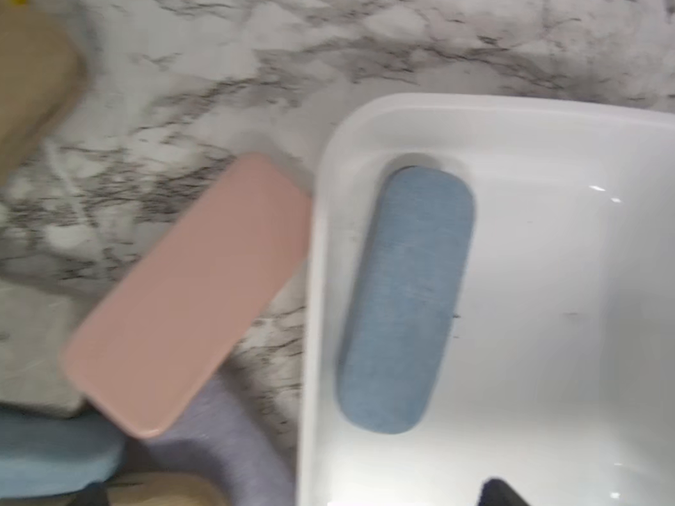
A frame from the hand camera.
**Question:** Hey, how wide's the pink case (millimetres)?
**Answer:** about 65 millimeters

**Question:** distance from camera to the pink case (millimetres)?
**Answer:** about 221 millimeters

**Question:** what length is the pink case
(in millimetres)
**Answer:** about 154 millimeters

